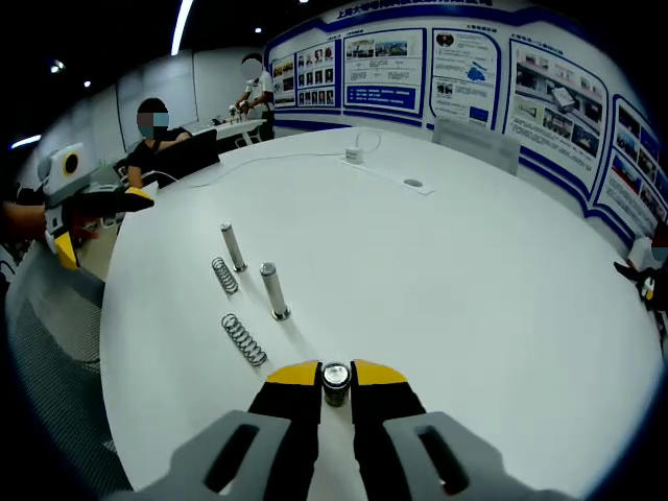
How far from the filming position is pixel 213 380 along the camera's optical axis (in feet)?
0.45

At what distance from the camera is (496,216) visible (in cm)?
34.0

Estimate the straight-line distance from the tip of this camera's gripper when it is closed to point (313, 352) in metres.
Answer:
0.05

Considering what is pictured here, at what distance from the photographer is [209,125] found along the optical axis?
2837 mm

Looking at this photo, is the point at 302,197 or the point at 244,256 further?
the point at 302,197

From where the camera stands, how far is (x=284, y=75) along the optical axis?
2889mm

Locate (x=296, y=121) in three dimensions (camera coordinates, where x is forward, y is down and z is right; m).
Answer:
(3.346, -2.456, -0.735)

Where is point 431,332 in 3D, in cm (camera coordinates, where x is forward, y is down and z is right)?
(17.4, 6.5, 8.2)

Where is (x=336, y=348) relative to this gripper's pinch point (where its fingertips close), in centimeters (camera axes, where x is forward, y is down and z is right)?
(4.1, 1.0, -0.5)

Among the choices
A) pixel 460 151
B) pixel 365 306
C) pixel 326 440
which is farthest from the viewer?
pixel 460 151

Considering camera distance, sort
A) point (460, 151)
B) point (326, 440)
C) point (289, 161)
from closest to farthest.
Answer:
point (326, 440) → point (289, 161) → point (460, 151)

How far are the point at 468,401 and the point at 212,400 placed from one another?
198 mm

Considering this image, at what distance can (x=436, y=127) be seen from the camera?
82.5 cm

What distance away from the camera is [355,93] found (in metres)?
2.19

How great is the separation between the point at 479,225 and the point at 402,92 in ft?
7.48

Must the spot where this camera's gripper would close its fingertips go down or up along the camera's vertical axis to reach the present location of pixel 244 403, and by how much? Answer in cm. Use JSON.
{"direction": "down", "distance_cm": 4.5}

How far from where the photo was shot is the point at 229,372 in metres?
0.14

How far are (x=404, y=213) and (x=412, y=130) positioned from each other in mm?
2195

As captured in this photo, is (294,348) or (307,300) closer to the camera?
(294,348)

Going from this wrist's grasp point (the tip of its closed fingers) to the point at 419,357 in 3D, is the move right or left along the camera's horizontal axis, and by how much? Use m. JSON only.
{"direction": "right", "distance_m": 0.062}

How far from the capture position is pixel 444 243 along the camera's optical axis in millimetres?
270

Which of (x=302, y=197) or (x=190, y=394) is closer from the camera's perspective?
(x=190, y=394)

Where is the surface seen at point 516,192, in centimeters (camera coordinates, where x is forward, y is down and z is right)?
(46.8, -19.5, 52.5)

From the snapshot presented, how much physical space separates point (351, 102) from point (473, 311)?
297.0cm

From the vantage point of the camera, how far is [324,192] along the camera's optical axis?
37.7 cm

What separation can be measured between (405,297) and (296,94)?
13.197ft

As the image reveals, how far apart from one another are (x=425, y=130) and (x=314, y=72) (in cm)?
201.7
